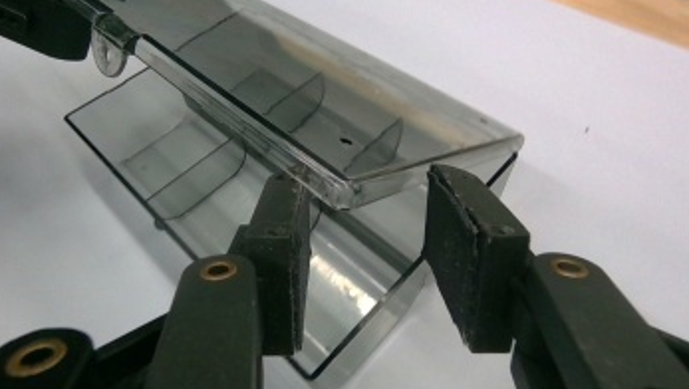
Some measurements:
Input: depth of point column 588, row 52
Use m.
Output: 0.282 m
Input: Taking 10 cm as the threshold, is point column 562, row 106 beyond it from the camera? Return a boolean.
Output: true
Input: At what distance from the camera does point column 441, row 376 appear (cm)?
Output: 17.3 cm
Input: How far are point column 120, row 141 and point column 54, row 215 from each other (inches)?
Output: 2.1 in
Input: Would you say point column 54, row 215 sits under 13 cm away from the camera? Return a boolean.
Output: false
